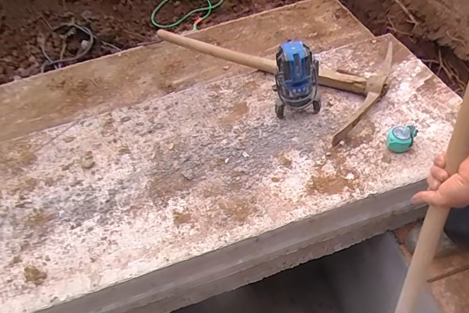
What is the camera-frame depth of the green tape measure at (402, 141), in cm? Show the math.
Opposite edges: (387, 135), (416, 135)
Real span across the line of sight ≈ 7.0 cm
Apparent span = 416 - 387 = 29 px
Focal length ≈ 330 px
Distance = focal length * real span / apparent span = 330 * 7.0 / 29 = 79.7 cm
